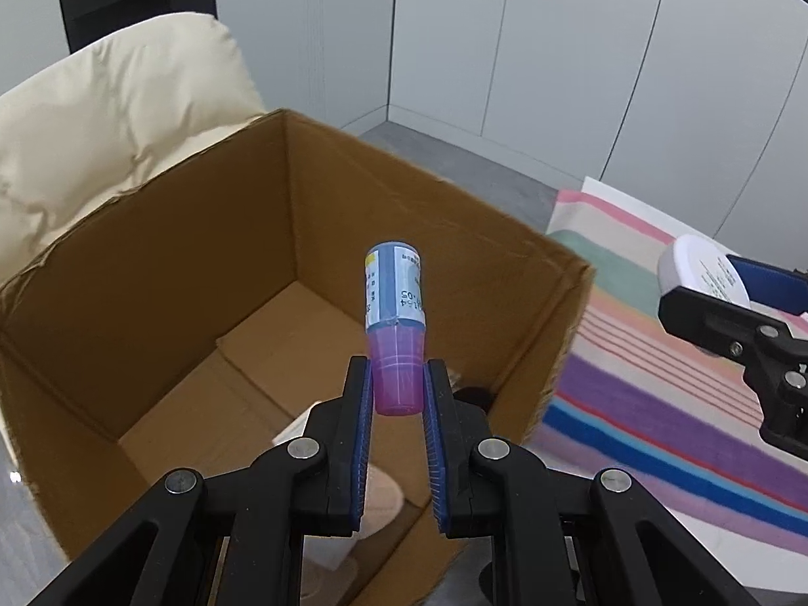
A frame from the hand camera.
Report the longest visible dimension of the small blue bottle located at column 396, row 295. Use mm. Roughly is fine. Digits only. 58
What's the grasp width for the small blue bottle located at column 396, row 295, in mm? Roughly is fine. Digits only. 19
what's the real distance the small blue bottle located at column 396, row 295 to the open cardboard box located at column 87, row 351
Use mm. Roughly is fine. Digits only. 269
What is the depth value of the open cardboard box located at column 87, row 351, in mm? Roughly is fine. Digits only. 242
